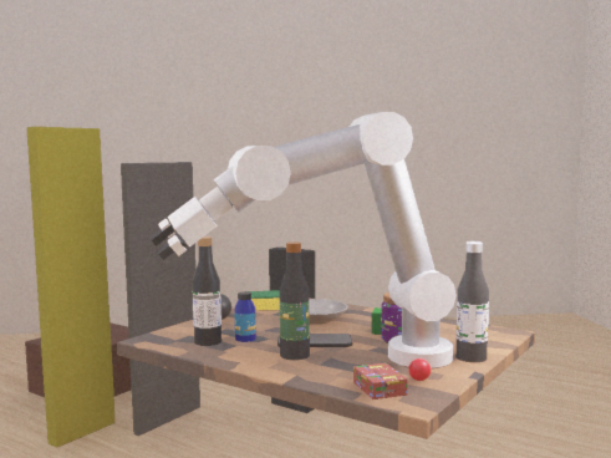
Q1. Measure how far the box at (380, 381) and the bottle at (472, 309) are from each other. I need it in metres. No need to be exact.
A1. 0.3 m

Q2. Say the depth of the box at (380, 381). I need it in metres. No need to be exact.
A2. 1.0 m

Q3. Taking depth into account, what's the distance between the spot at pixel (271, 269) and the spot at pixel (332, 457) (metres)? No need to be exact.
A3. 0.9 m

